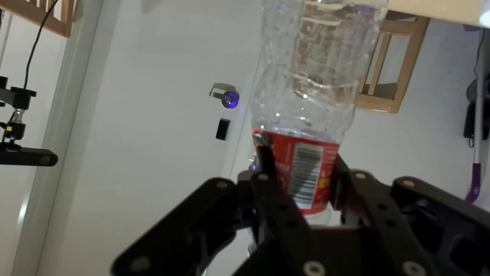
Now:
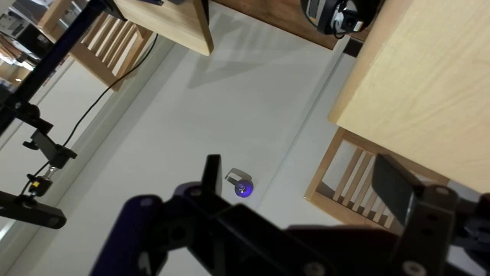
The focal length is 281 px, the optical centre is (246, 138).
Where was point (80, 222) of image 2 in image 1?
[91, 173]
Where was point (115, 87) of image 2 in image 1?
[65, 33]
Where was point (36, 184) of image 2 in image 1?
[9, 128]
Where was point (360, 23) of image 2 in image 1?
out of view
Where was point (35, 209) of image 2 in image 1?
[21, 152]
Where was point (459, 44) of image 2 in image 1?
out of view
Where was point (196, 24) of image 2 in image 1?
out of view
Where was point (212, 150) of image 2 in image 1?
[189, 72]
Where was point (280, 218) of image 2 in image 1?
hidden
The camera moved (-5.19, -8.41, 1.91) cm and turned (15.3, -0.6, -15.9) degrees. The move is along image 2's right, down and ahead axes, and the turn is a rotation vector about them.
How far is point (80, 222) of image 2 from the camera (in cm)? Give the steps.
Same point in image 1: (91, 173)
Lens distortion: small
Corrected for the turn = (91, 173) rotated by (-15.3, 0.6, 15.9) degrees = (73, 205)
Shift in y = 205 - 222 = -17 px
Pixels from centre = 205 - 138 = 67 px
Depth = (focal length * move down - pixels from centre * move ahead) / shift = (281 * (-8.41) - 67 * 1.91) / (-17) = (-2363.21 - 127.97) / (-17) = -2491.18 / (-17) = 146.5 cm
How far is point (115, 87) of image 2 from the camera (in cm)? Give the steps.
Same point in image 1: (65, 33)
Lens distortion: small
Corrected for the turn = (65, 33) rotated by (-15.3, 0.6, 15.9) degrees = (106, 72)
Shift in y = 72 - 87 = -15 px
Pixels from centre = 72 - 138 = -66 px
Depth = (focal length * move down - pixels from centre * move ahead) / shift = (281 * (-8.41) - (-66) * 1.91) / (-15) = (-2363.21 - (-126.06)) / (-15) = -2237.15 / (-15) = 149.1 cm
